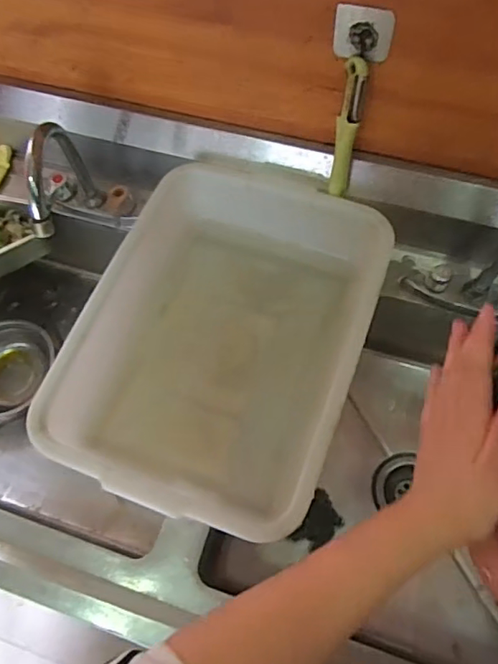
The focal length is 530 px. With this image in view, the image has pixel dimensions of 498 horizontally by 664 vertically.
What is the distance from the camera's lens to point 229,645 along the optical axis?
32.6 cm

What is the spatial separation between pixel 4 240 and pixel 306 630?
2.205 feet

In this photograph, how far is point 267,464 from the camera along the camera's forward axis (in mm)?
627

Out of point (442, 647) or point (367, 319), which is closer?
point (367, 319)

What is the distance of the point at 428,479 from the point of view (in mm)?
369

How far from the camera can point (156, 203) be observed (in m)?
0.656

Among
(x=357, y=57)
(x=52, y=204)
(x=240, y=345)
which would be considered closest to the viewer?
(x=357, y=57)

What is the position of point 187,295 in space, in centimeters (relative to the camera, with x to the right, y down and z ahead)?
(-8.0, -4.8, 69.1)

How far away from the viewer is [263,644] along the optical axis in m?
0.322

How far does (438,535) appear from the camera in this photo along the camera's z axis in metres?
0.347

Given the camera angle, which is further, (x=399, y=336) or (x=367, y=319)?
(x=399, y=336)

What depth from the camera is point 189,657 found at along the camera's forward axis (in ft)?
1.091

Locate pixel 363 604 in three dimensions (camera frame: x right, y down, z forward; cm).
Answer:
(7.1, 16.9, 34.1)

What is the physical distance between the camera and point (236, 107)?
0.647 metres

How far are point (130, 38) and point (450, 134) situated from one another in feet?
1.256

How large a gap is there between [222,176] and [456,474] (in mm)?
458

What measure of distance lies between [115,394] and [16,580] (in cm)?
21.7

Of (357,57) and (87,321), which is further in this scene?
(87,321)

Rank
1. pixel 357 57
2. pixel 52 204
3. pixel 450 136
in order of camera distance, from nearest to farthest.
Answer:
pixel 357 57 → pixel 450 136 → pixel 52 204

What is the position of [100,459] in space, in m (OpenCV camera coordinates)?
(-0.150, 0.129, 0.545)

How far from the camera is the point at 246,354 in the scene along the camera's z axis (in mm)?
677

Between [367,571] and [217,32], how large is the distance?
1.754ft

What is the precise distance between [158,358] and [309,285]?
8.54 inches
